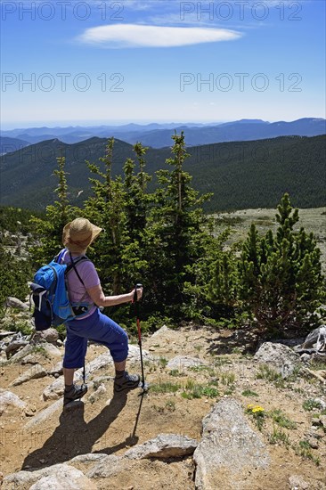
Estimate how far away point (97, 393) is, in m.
6.486
